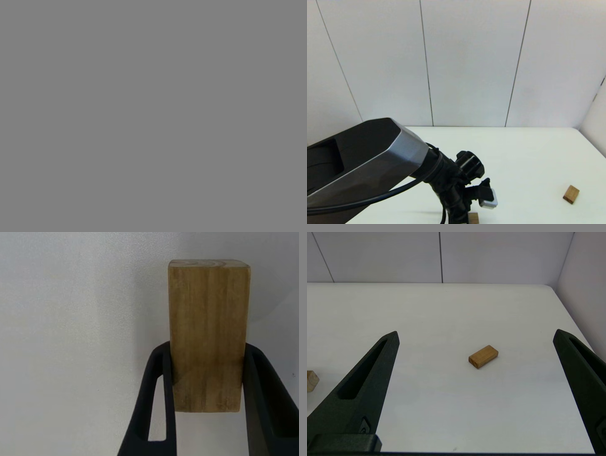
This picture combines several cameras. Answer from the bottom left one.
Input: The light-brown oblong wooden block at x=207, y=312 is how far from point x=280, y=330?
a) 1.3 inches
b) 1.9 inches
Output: b)
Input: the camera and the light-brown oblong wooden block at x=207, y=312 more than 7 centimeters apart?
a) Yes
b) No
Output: a)
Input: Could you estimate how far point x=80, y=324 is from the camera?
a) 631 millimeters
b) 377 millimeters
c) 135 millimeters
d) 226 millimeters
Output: c)
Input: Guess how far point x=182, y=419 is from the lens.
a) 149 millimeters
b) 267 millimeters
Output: a)
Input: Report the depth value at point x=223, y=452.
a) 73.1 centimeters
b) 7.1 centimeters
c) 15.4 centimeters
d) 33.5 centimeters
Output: c)
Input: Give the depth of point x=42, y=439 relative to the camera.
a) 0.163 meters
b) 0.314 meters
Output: a)
